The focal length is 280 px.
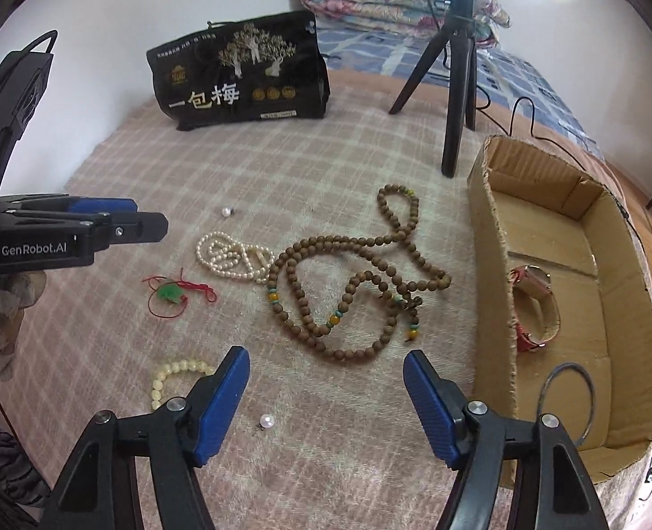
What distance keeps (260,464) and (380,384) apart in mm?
90

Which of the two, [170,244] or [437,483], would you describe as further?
[170,244]

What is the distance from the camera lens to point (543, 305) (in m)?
0.156

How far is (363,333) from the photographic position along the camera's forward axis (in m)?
0.172

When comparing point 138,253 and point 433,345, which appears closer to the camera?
point 433,345

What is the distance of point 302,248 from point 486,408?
0.531ft

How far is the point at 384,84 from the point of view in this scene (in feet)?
1.220

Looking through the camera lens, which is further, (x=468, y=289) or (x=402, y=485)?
(x=468, y=289)

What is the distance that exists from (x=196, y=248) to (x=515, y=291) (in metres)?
0.259

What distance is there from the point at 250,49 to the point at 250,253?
0.805 ft

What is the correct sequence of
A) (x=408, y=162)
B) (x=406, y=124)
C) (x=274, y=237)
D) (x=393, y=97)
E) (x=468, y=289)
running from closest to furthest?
(x=468, y=289) < (x=274, y=237) < (x=408, y=162) < (x=406, y=124) < (x=393, y=97)

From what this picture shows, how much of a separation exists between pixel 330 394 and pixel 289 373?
1.14 inches

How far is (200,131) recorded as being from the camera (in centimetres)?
32.1

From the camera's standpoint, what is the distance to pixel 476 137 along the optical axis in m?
0.292

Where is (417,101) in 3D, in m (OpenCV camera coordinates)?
(0.135, -0.243, 0.339)

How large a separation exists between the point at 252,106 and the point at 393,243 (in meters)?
0.254

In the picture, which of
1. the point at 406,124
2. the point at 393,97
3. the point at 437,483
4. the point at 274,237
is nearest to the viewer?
the point at 437,483

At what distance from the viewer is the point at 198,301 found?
0.188 meters

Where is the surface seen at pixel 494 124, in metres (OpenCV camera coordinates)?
(0.250, -0.213, 0.313)

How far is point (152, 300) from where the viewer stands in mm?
190

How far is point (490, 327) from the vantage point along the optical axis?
13.7 centimetres

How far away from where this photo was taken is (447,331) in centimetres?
16.7

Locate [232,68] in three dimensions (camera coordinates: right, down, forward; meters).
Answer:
(-0.112, -0.243, 0.258)
